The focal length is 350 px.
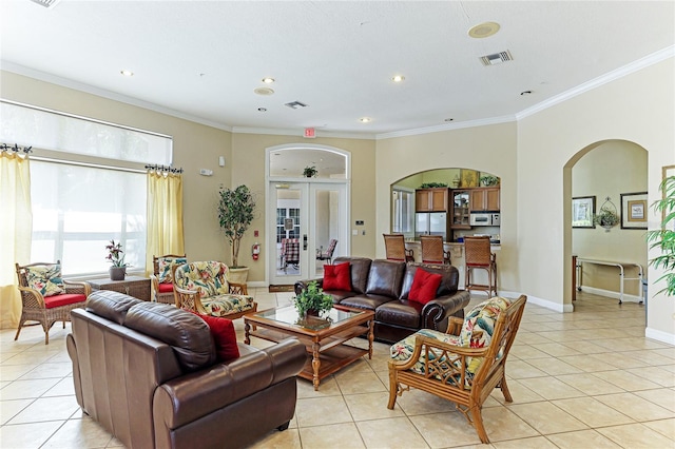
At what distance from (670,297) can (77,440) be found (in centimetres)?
582

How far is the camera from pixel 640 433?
2379 mm

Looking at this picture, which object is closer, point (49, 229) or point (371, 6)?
point (371, 6)

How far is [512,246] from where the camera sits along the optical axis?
661 cm

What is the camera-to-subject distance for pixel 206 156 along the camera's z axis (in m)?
6.89

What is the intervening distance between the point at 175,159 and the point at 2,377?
410 cm

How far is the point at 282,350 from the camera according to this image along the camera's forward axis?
228 cm

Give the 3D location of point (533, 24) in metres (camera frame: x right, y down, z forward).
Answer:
(1.92, -1.96, 3.48)

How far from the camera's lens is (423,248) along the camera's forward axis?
6859 mm

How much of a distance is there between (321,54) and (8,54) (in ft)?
12.1

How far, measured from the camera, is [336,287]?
16.1ft

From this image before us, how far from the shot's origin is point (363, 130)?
7617mm

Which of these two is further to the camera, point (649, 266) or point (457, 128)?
point (457, 128)

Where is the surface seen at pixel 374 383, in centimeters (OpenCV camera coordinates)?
(33, 140, 313)

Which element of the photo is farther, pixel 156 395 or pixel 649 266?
pixel 649 266

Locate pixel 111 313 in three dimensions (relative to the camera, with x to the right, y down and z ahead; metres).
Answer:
(-1.45, 0.57, 2.27)

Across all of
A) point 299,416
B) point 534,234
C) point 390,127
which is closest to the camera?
point 299,416

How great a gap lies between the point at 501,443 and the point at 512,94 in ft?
16.2

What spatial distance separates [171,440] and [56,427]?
52.6 inches

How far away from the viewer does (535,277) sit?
615 cm

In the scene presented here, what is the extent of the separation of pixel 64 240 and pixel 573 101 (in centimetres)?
774

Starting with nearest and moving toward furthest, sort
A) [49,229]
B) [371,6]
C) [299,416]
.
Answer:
[299,416], [371,6], [49,229]

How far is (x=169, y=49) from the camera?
4.00 metres
